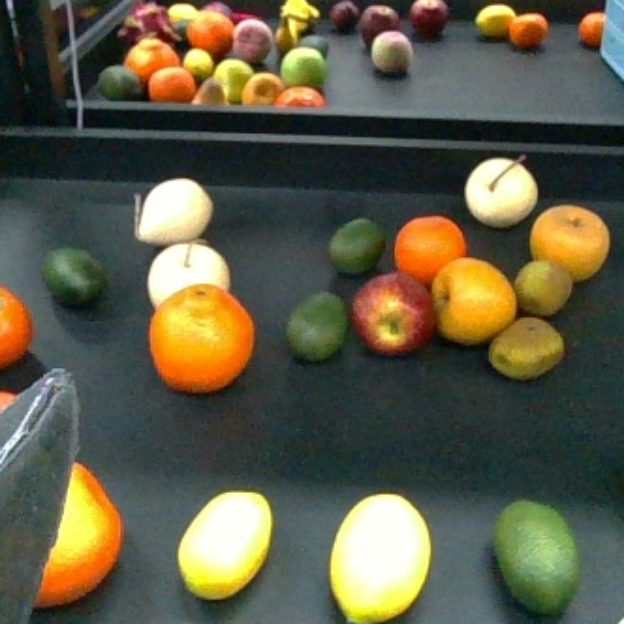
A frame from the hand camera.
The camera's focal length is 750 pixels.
Input: To grasp the larger lemon near (378, 555), what opening width is needed (cm)? A rough figure will do.
Output: 7 cm or so.
Input: Would you mind estimating how wide the avocado is (cm)? A rough figure will do.
Output: I'd put it at 6 cm.
Input: Edge to edge, how wide is the smaller lemon near (222, 544) (cm)? A rough figure will do.
Output: The smaller lemon near (222, 544): about 8 cm.
Input: Which one is less deep in the scene, the smaller lemon near (222, 544) or the orange?
Output: I'd say the smaller lemon.
